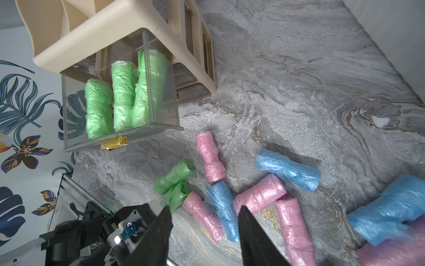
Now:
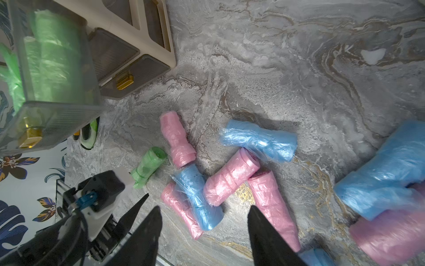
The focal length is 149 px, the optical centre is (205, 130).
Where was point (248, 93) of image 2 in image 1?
[279, 129]
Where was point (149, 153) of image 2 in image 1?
[182, 164]
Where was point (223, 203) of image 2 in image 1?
hidden
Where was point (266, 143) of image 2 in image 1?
[296, 174]
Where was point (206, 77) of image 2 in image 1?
[242, 108]
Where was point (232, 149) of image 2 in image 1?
[259, 173]
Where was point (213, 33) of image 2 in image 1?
[253, 74]
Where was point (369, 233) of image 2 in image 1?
[374, 257]
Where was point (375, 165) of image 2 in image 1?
[380, 204]
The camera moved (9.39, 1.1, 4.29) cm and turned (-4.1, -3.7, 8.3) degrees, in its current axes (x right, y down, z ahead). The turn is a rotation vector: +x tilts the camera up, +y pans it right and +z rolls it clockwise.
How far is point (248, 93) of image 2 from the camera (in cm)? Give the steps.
Match in image 1: (279, 129)
Lens distortion: small
Without the rotation = (279, 129) rotated by (4.1, 3.7, -8.3) degrees = (290, 106)
Parallax in x = 290 - 248 = 42 px
Pixels from centre = 290 - 205 = 85 px
Depth = (focal length · move right - pixels from centre · move ahead) / parallax = (149 · 9.39 - 85 · 4.29) / 42 = (1399.11 - 364.65) / 42 = 1034.46 / 42 = 24.6 cm
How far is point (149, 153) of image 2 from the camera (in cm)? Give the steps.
Match in image 1: (182, 164)
Lens distortion: small
Without the rotation = (182, 164) rotated by (4.1, 3.7, -8.3) degrees = (196, 155)
Parallax in x = 196 - 149 = 47 px
Pixels from centre = 196 - 205 = -9 px
Depth = (focal length · move right - pixels from centre · move ahead) / parallax = (149 · 9.39 - (-9) · 4.29) / 47 = (1399.11 - (-38.61)) / 47 = 1437.72 / 47 = 30.6 cm
